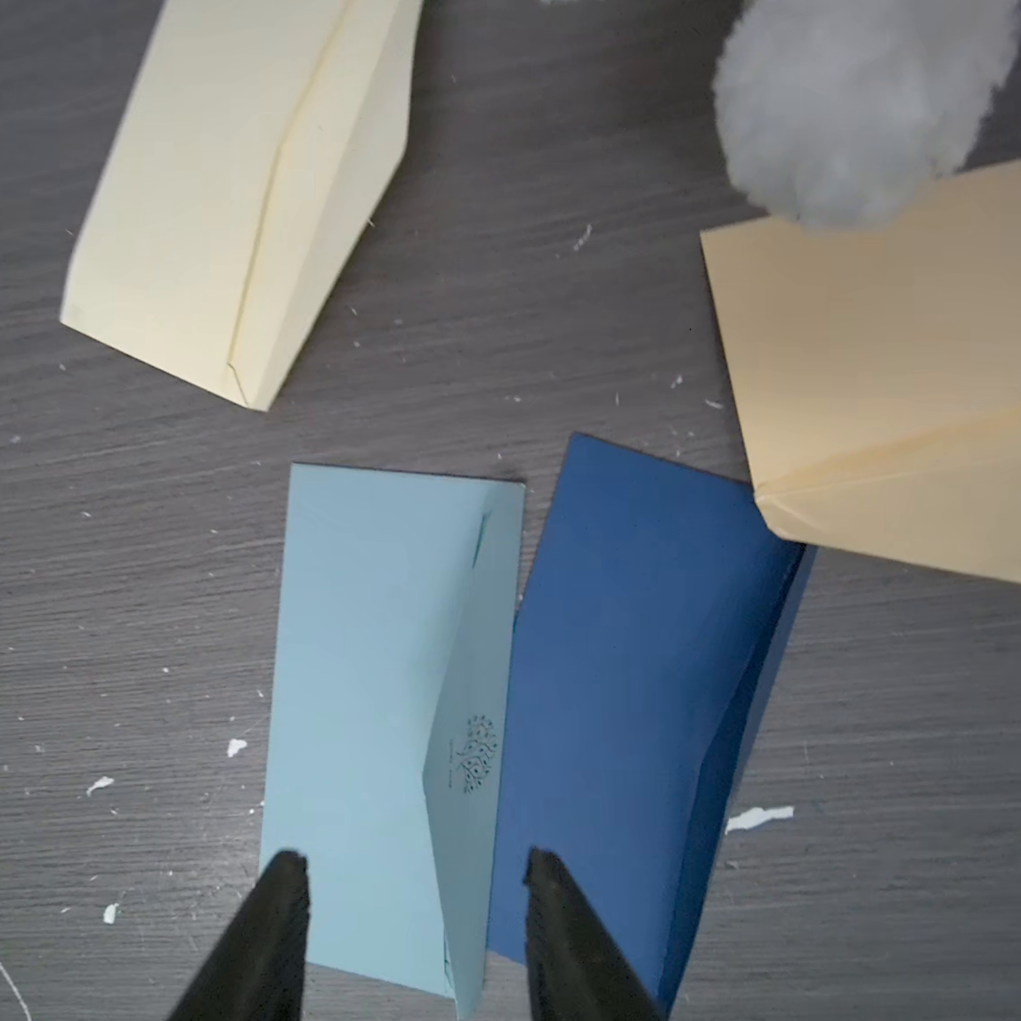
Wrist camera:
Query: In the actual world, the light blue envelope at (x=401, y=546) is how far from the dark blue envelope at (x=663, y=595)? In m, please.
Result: Roughly 0.115 meters in a straight line.
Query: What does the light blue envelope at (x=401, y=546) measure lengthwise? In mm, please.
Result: It's about 219 millimeters long.
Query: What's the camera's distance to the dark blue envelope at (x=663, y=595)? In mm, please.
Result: I'd estimate 253 millimeters.
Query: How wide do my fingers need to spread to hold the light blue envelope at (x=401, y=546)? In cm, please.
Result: It measures about 10.7 centimeters.
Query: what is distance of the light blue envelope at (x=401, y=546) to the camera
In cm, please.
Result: About 27.1 centimeters.
